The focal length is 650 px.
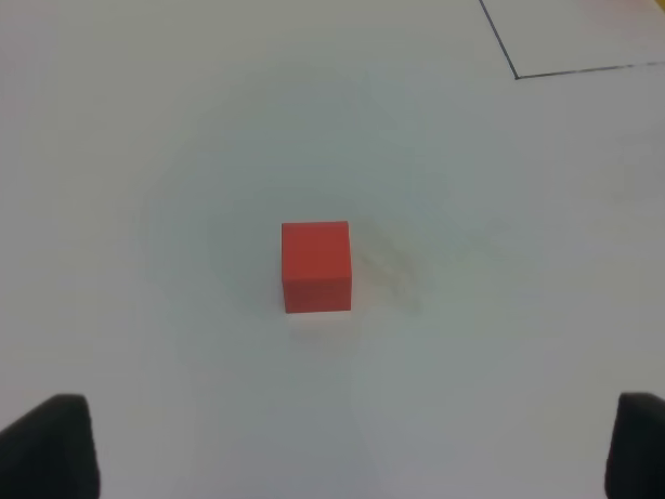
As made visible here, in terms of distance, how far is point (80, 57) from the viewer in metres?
0.521

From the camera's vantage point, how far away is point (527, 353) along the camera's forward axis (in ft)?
1.231

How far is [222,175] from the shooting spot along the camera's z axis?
1.487 feet

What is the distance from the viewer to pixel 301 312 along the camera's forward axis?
0.386m

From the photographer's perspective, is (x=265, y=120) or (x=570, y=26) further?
(x=570, y=26)

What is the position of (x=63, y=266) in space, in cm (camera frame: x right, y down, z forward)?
(-16.3, 1.1, 40.4)

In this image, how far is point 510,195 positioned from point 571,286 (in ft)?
0.260

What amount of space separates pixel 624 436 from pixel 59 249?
370 millimetres

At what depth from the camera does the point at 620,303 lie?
0.399m

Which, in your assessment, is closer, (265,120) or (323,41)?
(265,120)

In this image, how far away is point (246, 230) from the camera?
426mm

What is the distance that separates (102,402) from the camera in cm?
35.2

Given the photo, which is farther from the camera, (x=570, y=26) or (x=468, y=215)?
(x=570, y=26)

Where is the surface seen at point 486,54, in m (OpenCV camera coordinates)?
(0.127, -0.160, 0.543)

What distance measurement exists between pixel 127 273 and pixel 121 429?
0.328ft

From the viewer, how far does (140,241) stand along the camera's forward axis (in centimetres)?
41.8

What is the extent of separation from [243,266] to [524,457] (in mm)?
195
